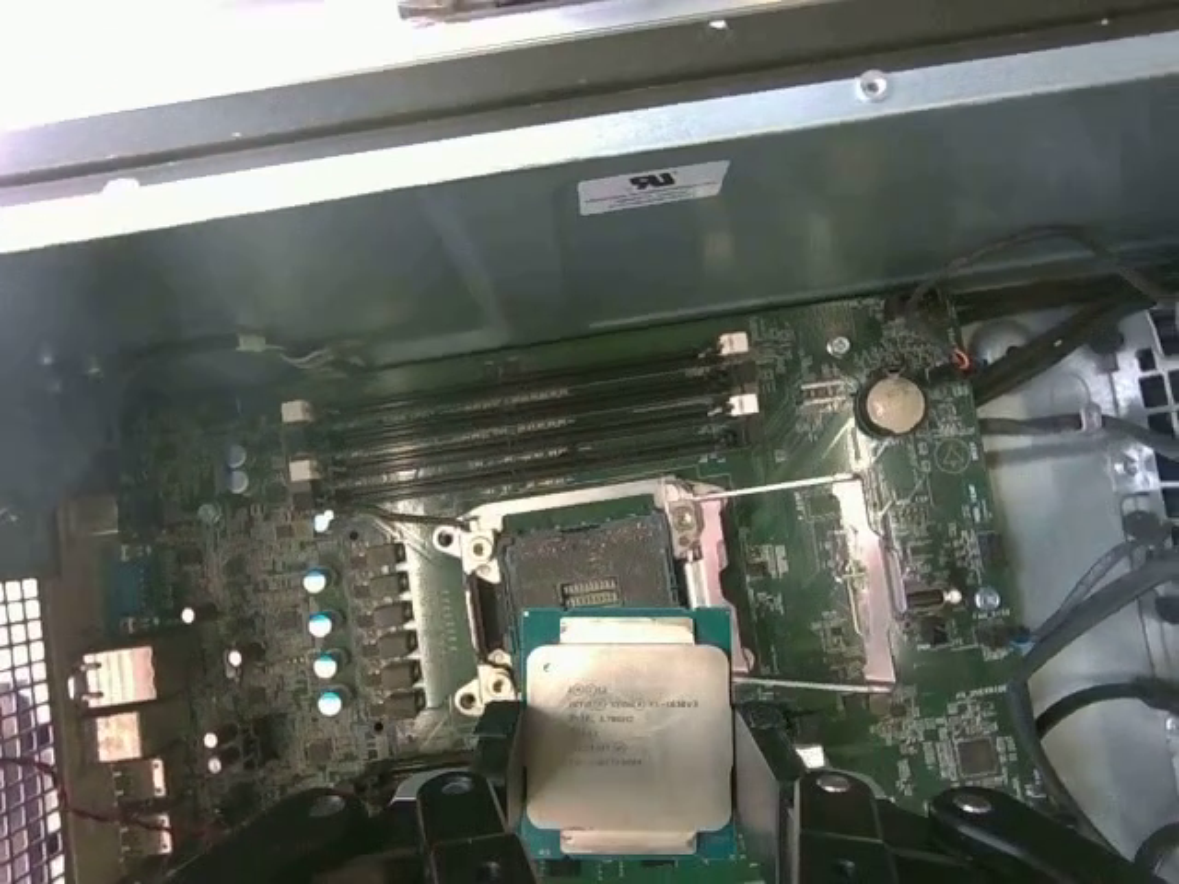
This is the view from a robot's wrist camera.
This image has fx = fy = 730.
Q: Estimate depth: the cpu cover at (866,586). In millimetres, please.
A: I'd say 250mm.
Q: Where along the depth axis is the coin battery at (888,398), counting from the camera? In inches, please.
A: It's about 9.8in away.
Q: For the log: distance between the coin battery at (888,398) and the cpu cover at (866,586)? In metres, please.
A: Close to 0.065m.
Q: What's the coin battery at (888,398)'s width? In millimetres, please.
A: 24mm, roughly.
